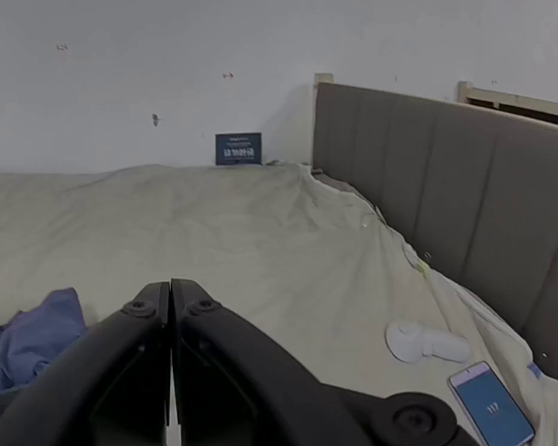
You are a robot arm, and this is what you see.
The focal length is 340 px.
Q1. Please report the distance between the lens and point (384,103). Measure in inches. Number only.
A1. 29.9

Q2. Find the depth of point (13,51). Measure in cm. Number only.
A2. 81.4

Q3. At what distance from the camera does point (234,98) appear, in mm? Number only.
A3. 1156

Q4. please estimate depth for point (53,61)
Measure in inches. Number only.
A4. 34.9

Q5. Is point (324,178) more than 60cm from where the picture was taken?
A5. Yes

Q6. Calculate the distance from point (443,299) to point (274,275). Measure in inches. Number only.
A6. 11.6

